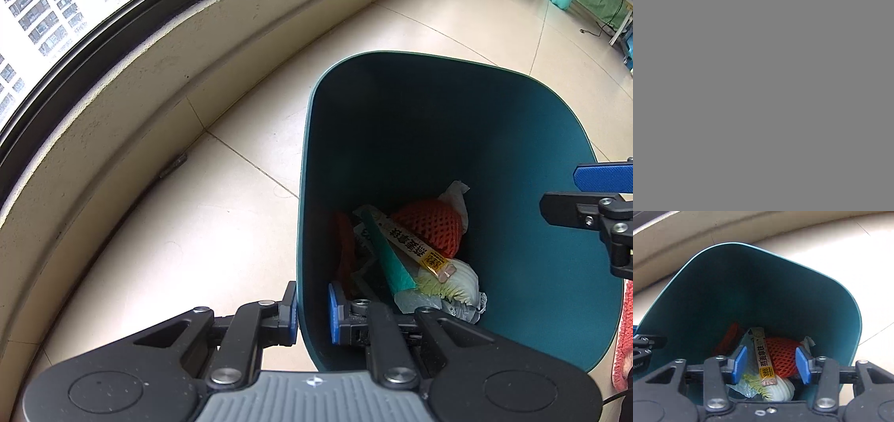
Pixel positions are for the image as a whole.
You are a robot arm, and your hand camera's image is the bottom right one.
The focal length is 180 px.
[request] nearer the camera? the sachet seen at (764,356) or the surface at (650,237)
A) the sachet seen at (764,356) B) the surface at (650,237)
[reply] A
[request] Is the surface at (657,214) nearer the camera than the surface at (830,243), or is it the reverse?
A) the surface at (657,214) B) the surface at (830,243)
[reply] A
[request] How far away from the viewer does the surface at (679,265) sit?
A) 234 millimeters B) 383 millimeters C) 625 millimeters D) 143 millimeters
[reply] C
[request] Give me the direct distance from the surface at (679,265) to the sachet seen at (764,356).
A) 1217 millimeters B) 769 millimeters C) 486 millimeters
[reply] C
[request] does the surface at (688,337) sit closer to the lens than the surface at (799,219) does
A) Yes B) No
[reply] A
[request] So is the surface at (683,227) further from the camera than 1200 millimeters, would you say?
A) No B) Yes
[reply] A
